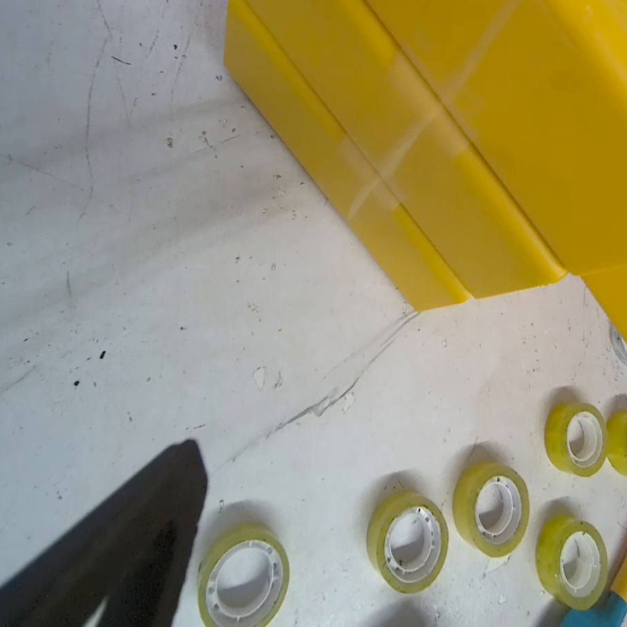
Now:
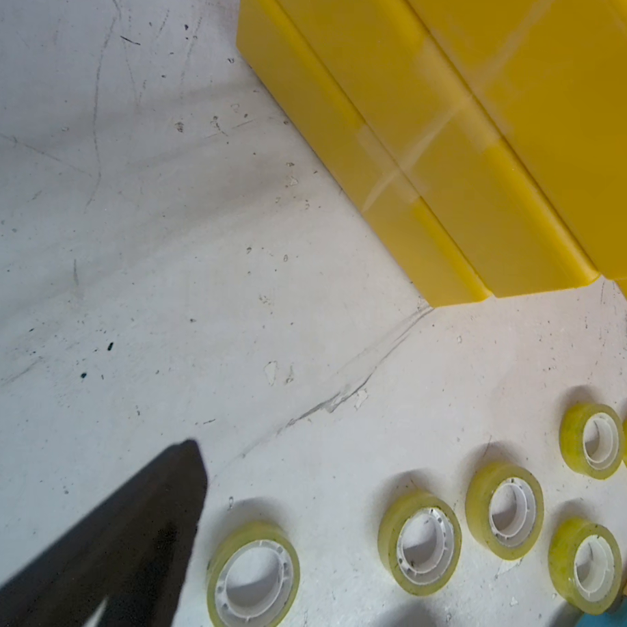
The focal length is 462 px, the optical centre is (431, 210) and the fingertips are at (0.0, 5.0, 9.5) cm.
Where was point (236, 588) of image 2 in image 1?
[227, 589]
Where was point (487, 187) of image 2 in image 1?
[460, 192]
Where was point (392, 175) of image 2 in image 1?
[374, 184]
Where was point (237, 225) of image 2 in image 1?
[226, 236]
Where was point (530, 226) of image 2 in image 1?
[501, 227]
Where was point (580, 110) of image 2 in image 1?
[537, 117]
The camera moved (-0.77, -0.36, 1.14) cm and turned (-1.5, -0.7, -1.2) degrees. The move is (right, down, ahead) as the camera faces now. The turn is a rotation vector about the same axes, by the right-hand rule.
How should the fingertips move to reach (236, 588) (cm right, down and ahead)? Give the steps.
Match in image 1: (227, 589)
Lens distortion: small
With the camera's turn undone = (227, 589) rotated by (1.5, 0.7, 1.2) degrees = (230, 563)
Disparity in y = 563 - 588 = -25 px
Pixels from centre = 563 - 210 = 353 px
Depth = (focal length * move down - pixels from centre * move ahead) / disparity = (462 * (-0.36) - 353 * 1.14) / (-25) = (-166.32 - 402.42) / (-25) = -568.74 / (-25) = 22.7 cm
Right of the camera ≈ -9.6 cm
Down from the camera ≈ 17.4 cm
From the fingertips = (right, down, depth) - fingertips = (-9.6, 17.4, 22.7) - (0.0, 5.0, 9.5) = (-9.6, 12.4, 13.2) cm
Between the fingers? no
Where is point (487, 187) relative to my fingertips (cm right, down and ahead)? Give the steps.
Match in image 1: (460, 192)
Lens distortion: small
With the camera's turn undone = (460, 192) rotated by (1.5, 0.7, 1.2) degrees = (466, 181)
Disparity in x = 466 - 487 = -21 px
Pixels from centre = 466 - 431 = 35 px
Depth = (focal length * move right - pixels from centre * move ahead) / disparity = (462 * (-0.77) - 35 * 1.14) / (-21) = (-355.74 - 39.9) / (-21) = -395.64 / (-21) = 18.8 cm
Right of the camera = (x - centre x) * depth / focal length = (487 - 431) * 18.8 / 462 = 2.3 cm
Down from the camera = (y - centre y) * depth / focal length = (187 - 210) * 18.8 / 462 = -0.9 cm
From the fingertips = (right, down, depth) - fingertips = (2.3, -0.9, 18.8) - (0.0, 5.0, 9.5) = (2.3, -5.9, 9.3) cm
Between the fingers? no
